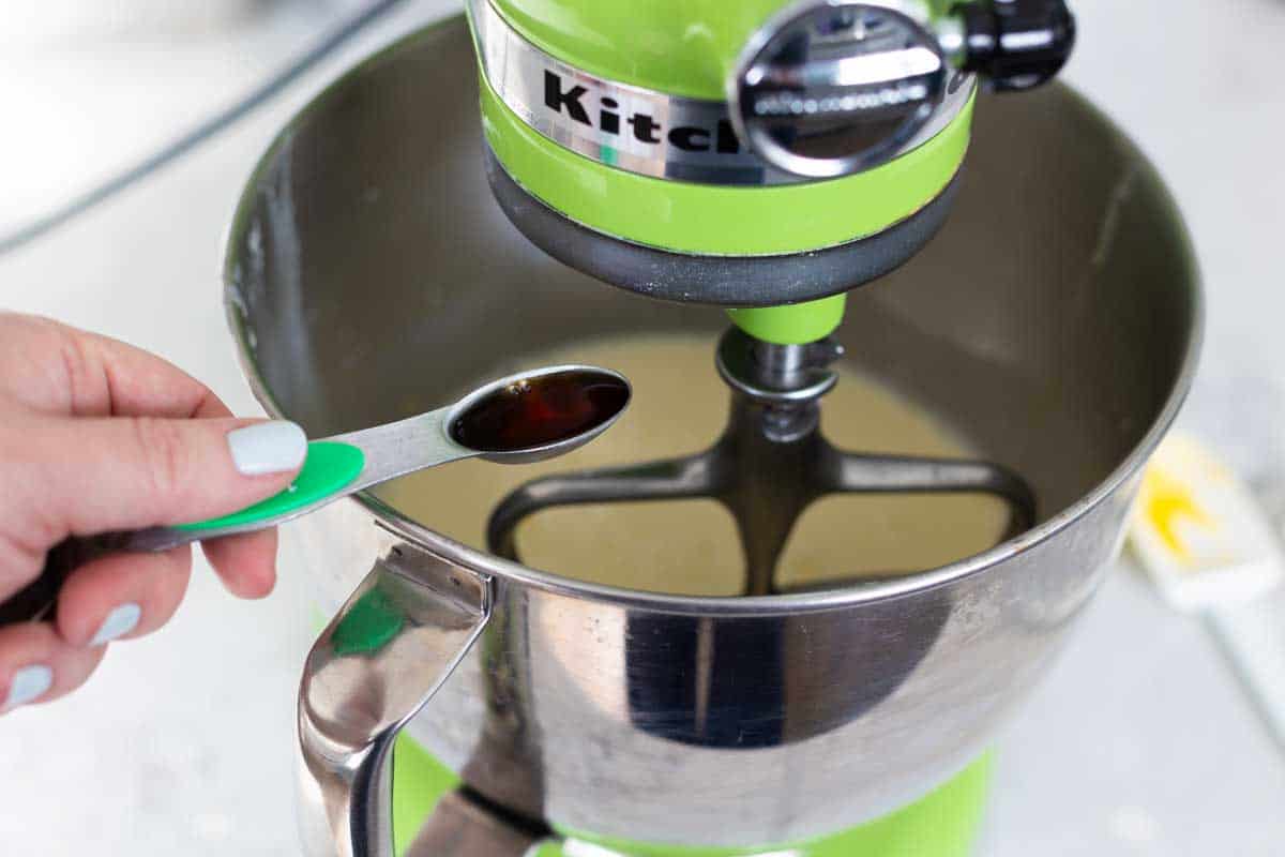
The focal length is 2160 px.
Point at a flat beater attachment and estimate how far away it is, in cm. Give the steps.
Position in the image: (765, 463)
Endpoints: (490, 513), (1015, 475)
Span in pixels = sqrt((1015 - 490)^2 + (513 - 475)^2) = 526 px
Actual span ≈ 14.0 cm
Distance from the camera = focal length * actual span / span in pixels = 2160 * 14.0 / 526 = 57.5 cm
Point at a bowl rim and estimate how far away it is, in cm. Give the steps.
Position in the image: (683, 600)
Endpoints: (237, 354), (1138, 469)
Span in pixels = sqrt((1138 - 237)^2 + (469 - 354)^2) = 908 px
Actual span ≈ 18.8 cm
Distance from the camera = focal length * actual span / span in pixels = 2160 * 18.8 / 908 = 44.7 cm
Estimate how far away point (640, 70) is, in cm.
42.9
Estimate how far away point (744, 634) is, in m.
0.443
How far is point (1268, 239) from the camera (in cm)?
76.1
